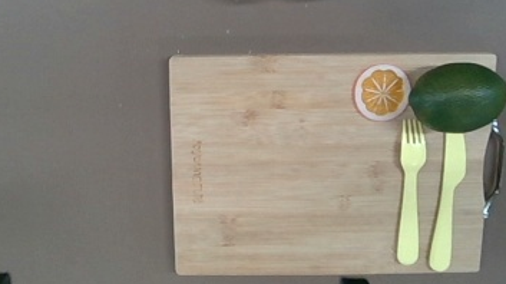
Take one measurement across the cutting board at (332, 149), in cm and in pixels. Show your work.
True span ~ 23.8 cm
Opposite edges: (332, 54), (333, 274)
Apparent span = sqrt((333 - 332)**2 + (274 - 54)**2) = 220 px
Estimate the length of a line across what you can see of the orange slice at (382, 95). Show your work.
True span ~ 5.7 cm
Opposite edges: (382, 65), (382, 121)
Apparent span = 121 - 65 = 56 px
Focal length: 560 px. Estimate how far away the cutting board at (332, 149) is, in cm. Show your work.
Depth = focal length * true span / apparent span = 560 * 23.8 / 220 = 60.6 cm
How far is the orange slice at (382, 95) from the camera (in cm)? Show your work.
Depth = focal length * true span / apparent span = 560 * 5.7 / 56 = 57.0 cm
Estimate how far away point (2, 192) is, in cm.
60.0
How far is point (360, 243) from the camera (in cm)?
59.1
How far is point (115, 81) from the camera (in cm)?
57.6
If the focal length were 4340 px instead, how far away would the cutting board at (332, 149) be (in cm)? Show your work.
Depth = focal length * true span / apparent span = 4340 * 23.8 / 220 = 469.5 cm
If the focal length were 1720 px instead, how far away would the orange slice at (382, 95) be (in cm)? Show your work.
Depth = focal length * true span / apparent span = 1720 * 5.7 / 56 = 175.1 cm
